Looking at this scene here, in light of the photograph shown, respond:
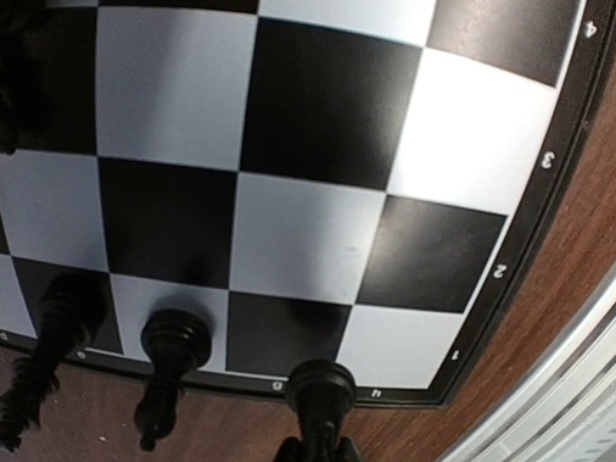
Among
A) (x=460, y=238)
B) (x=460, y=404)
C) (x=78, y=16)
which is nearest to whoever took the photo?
(x=78, y=16)

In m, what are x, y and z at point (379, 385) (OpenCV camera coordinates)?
(0.022, 0.048, 0.120)

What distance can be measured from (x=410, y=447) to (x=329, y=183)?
14.9 centimetres

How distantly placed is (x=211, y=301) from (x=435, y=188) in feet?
0.199

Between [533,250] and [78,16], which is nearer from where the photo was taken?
[78,16]

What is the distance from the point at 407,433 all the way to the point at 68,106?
0.576 ft

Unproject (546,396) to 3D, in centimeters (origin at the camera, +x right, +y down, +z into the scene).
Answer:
(10.9, 7.6, 15.7)

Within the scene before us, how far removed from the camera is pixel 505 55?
71mm

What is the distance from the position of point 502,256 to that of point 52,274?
4.65 inches

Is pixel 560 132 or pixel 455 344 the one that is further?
pixel 455 344

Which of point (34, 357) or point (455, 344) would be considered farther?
point (455, 344)

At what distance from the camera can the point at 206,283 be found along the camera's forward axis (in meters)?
0.098

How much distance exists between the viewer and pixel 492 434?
0.174 m

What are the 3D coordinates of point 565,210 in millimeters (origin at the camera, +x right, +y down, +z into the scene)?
(78, -7, 108)

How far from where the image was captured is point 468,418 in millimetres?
162

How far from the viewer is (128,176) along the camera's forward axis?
0.083m

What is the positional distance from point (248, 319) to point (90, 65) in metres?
0.072

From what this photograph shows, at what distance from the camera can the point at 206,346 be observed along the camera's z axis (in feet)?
0.338

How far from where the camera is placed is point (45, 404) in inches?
6.20

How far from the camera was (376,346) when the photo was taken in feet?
0.363

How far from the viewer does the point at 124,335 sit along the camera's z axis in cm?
10.8

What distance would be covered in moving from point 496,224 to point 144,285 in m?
0.088

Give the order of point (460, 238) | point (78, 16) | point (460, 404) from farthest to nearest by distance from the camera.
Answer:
1. point (460, 404)
2. point (460, 238)
3. point (78, 16)
